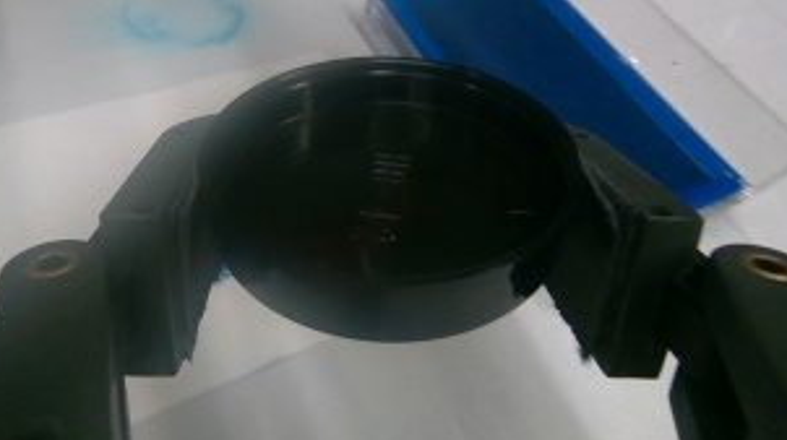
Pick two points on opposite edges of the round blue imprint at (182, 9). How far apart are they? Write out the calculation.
Actual size ≈ 4.7 cm
Edges: (127, 1), (243, 18)
Apparent size = √((243 - 127)² + (18 - 1)²) = 117 px
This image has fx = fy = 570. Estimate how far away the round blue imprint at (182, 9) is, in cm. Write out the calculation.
Depth = focal length × actual size / apparent size = 570 × 4.7 / 117 = 22.9 cm
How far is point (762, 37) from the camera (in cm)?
29.1
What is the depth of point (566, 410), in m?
0.157
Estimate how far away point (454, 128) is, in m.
0.127
